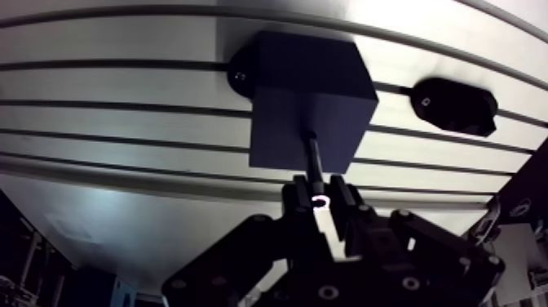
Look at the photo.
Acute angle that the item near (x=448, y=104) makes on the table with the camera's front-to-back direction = 85°
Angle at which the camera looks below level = 42°
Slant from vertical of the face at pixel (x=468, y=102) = 23°
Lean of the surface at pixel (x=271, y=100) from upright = 87°
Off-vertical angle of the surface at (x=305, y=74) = 3°
